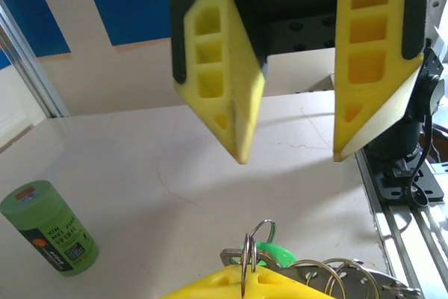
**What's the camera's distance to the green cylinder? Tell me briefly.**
The scene depth at the green cylinder is 28.3 cm.

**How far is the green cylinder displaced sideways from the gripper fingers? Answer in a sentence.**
Compared with the fingertips, the green cylinder sits off to the side by 20.1 cm left.

